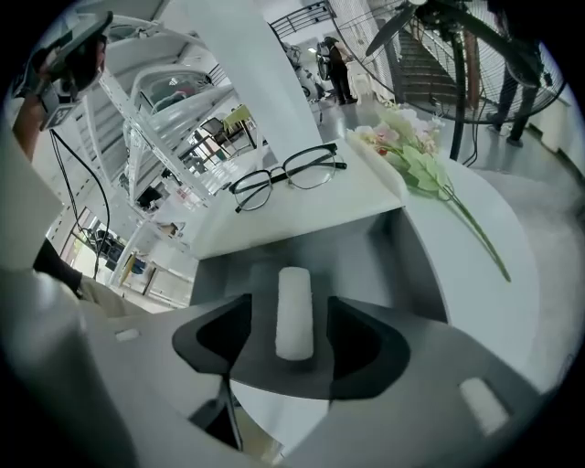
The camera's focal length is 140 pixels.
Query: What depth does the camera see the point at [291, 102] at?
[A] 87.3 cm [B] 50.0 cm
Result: B
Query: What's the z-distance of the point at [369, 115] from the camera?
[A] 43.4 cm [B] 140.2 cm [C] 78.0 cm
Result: B
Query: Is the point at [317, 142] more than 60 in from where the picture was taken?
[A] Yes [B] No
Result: B
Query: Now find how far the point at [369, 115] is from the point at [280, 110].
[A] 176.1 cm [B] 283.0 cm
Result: A
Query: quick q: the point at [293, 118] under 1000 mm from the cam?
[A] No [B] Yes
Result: B
